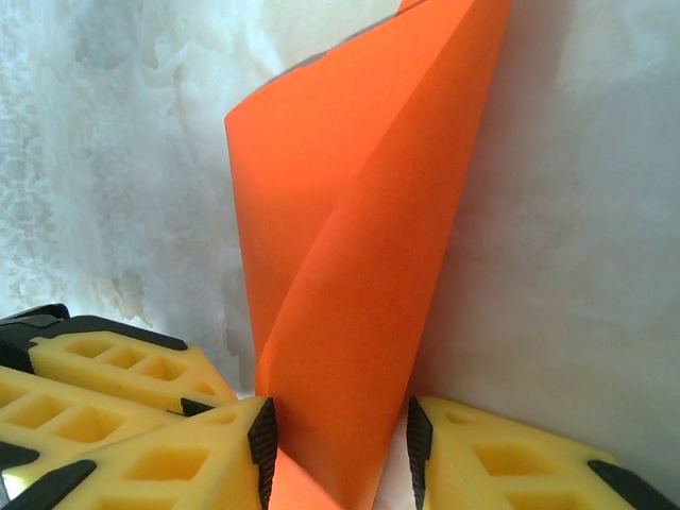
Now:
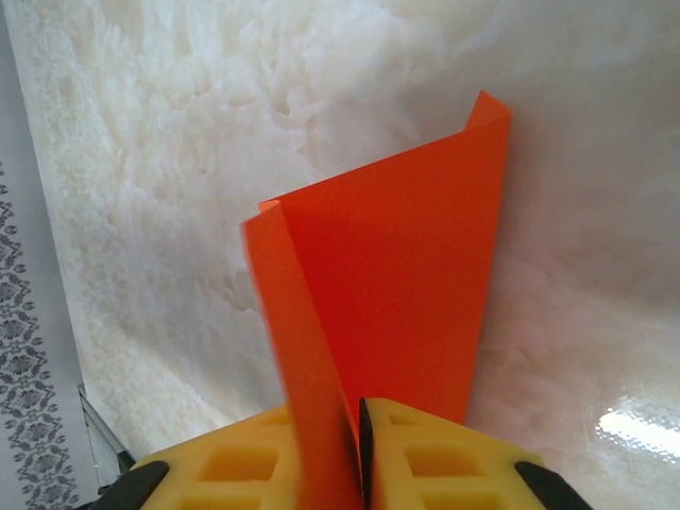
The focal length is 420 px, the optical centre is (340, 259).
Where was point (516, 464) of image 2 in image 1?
on the gripper
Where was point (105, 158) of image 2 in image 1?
[10, 150]
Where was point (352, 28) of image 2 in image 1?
out of view
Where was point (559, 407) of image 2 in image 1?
hidden
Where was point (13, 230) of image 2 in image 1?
out of view
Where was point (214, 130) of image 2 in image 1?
[94, 101]
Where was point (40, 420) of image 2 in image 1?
out of view
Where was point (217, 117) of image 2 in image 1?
[95, 85]
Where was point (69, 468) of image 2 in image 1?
out of view
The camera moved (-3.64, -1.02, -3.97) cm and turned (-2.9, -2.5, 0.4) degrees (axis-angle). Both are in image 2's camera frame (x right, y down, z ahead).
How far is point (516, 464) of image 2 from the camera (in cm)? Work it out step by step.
Same point in image 1: it moves with the camera, so can't triangulate
Depth by eye: about 6.3 cm
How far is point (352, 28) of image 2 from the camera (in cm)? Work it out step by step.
Same point in image 1: out of view, so can't triangulate
Depth by eye: about 15.3 cm
